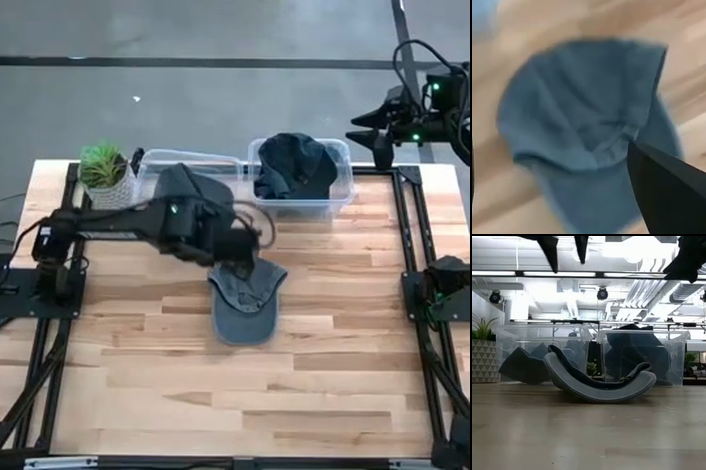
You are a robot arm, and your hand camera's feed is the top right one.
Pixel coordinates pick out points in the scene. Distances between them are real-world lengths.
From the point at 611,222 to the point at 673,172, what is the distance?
0.934 feet

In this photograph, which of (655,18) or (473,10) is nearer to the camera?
(473,10)

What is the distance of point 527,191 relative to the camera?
0.353 m

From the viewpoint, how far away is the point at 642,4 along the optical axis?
38.5 cm

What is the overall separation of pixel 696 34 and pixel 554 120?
0.726ft

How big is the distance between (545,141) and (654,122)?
13.4 centimetres

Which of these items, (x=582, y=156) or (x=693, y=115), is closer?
(x=582, y=156)

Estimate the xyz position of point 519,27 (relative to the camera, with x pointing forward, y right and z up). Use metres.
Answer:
(0.350, -0.087, 0.112)

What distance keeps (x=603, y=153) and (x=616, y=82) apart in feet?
0.283

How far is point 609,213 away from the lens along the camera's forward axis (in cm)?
34.5

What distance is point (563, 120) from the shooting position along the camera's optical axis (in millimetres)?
342

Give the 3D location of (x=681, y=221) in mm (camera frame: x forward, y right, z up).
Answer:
(80, 23, -27)

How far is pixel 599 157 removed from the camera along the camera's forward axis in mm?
355

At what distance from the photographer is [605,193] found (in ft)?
1.130

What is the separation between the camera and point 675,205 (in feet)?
0.268

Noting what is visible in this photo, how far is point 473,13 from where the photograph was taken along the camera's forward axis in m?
0.333

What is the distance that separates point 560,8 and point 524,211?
0.847 ft

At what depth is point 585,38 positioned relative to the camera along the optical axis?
1.190 ft

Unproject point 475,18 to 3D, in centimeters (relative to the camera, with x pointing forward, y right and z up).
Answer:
(33.6, -14.0, 12.2)

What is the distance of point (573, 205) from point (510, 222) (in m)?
0.096
